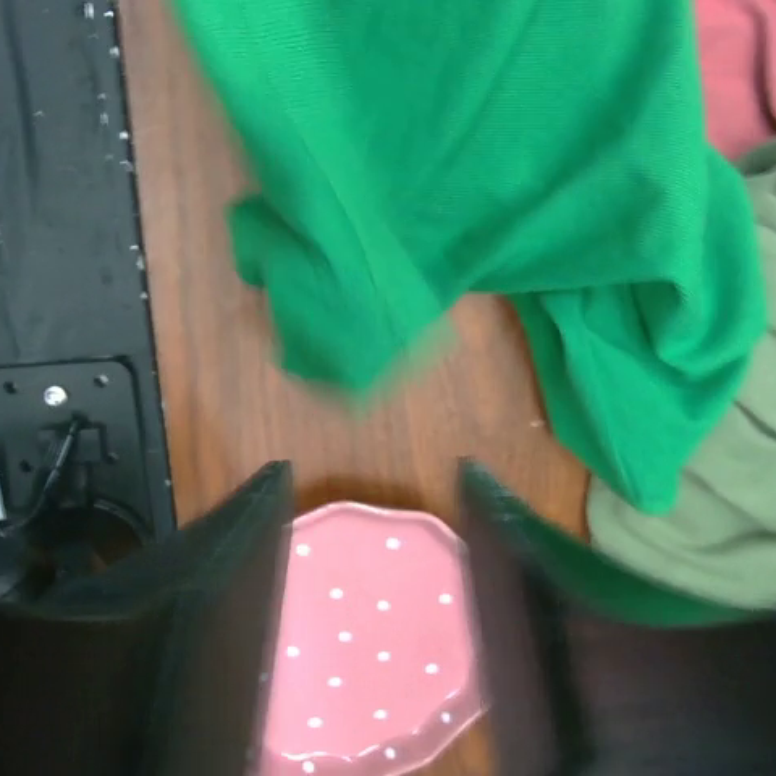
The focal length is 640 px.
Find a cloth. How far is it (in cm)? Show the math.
Pixel: (447, 149)
Opposite edges: (236, 255), (754, 255)
Size in the image = 754 - 236 = 518 px
Physical size ~ 23.7 cm
Depth = focal length * physical size / size in the image = 640 * 23.7 / 518 = 29.3 cm
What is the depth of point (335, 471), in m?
0.354
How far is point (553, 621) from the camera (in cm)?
7.1
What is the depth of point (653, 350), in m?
0.298
